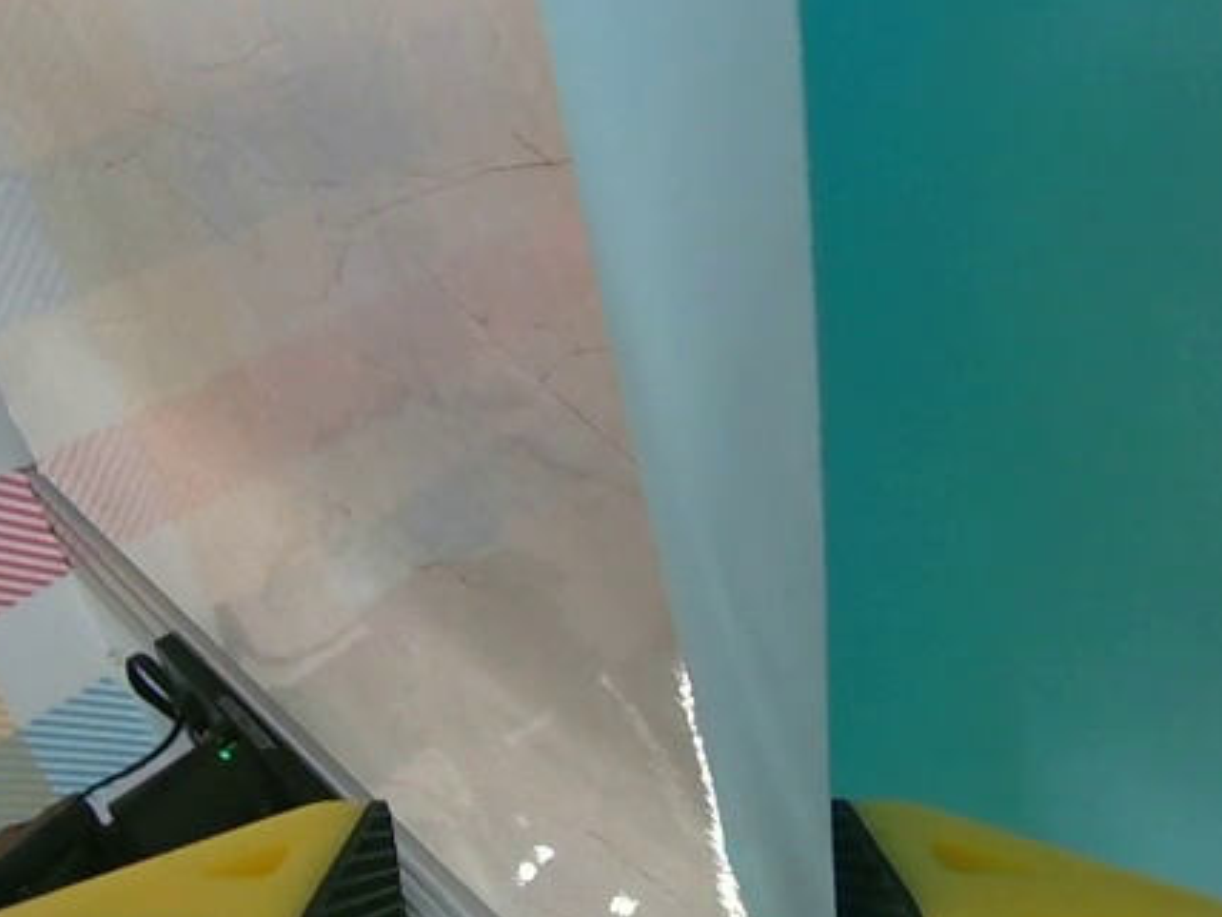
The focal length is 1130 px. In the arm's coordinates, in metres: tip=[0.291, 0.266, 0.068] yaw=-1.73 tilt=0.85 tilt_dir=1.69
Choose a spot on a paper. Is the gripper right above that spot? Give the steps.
Paper: pixel (672, 172)
Spot straight below the gripper: (962, 550)
Error right in the picture ~ -0.045 m
Error up in the picture ~ 0.028 m
Picture right, in the arm's axes = (cos(yaw), sin(yaw)) = (cos(-1.73), sin(-1.73)) = (-0.159, -0.987)
Picture up, in the arm's axes = (-sin(yaw), cos(yaw)) = (0.987, -0.159)
Move = error right * picture right + error up * picture up = -0.045 * (-0.159, -0.987) + 0.028 * (0.987, -0.159) = (0.035, 0.040) m
New position = tip + move = (0.291, 0.266) + (0.035, 0.040) = (0.326, 0.306) m
Length of the move = sqrt(0.035**2 + 0.040**2) = 0.053 m
Lined up (within 0.02 m)? 0.053 >= 0.02, so no
